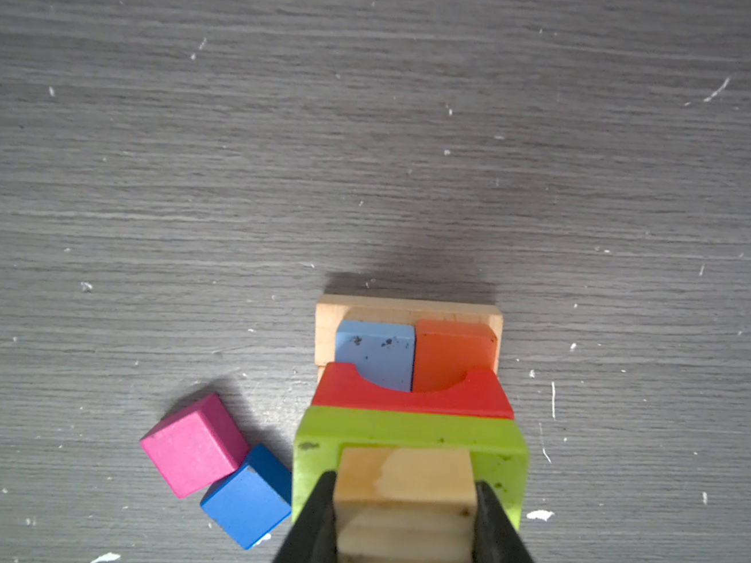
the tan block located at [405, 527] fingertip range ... 0.013 metres
